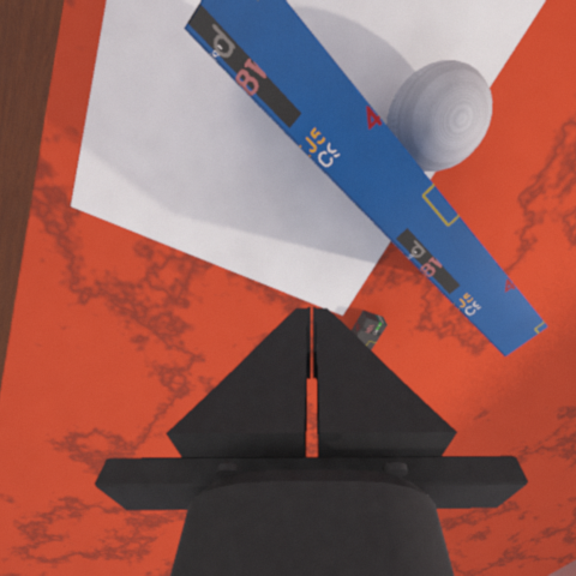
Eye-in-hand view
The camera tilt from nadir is 28°.
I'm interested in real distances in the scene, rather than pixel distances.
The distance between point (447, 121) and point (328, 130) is 3 inches.
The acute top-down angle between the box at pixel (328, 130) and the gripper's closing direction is 43°.
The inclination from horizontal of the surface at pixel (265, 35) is 0°.
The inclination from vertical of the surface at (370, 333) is 90°.
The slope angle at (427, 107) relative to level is 37°.
